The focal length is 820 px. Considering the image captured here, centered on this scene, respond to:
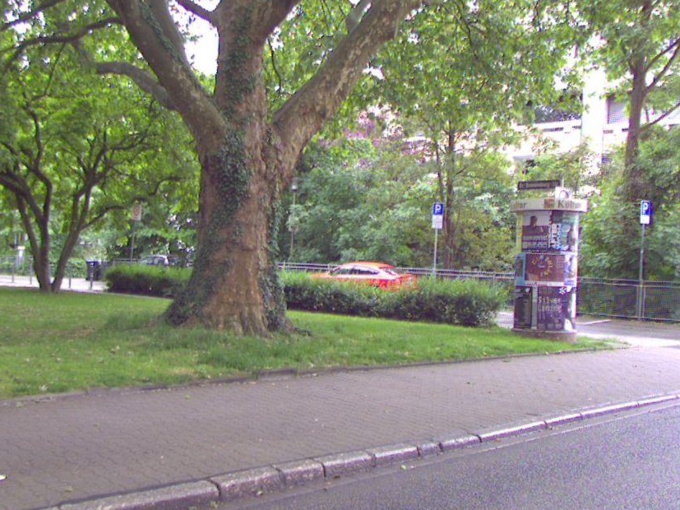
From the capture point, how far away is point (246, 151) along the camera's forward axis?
12.1m

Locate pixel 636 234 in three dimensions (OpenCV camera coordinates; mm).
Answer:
(9028, -582, 27140)

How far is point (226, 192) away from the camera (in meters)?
12.1

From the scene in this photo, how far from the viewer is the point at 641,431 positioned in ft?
28.9

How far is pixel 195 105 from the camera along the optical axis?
11.5 meters

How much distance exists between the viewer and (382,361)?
1173 cm

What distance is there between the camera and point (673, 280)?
26.4m

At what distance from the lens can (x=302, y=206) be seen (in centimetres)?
3358

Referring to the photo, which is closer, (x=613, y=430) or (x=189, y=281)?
(x=613, y=430)

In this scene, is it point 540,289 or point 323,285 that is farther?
point 323,285

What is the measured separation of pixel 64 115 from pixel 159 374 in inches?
689

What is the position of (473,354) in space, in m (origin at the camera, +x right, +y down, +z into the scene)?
(2.06, 1.52, 13.37)

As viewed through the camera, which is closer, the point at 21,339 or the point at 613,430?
the point at 613,430

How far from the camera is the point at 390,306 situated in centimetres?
2251

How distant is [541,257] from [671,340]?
4783 millimetres

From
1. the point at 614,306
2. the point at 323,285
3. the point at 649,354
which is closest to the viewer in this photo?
the point at 649,354

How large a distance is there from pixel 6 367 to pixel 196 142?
233 inches

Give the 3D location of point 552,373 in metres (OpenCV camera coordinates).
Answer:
(2.96, 1.64, 12.17)

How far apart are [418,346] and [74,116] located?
1576 centimetres

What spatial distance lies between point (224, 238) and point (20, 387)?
16.1ft

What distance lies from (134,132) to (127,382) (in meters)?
18.0

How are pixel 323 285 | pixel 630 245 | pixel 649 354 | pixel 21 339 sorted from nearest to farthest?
pixel 21 339 < pixel 649 354 < pixel 323 285 < pixel 630 245

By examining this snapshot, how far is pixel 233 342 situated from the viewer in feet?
36.5
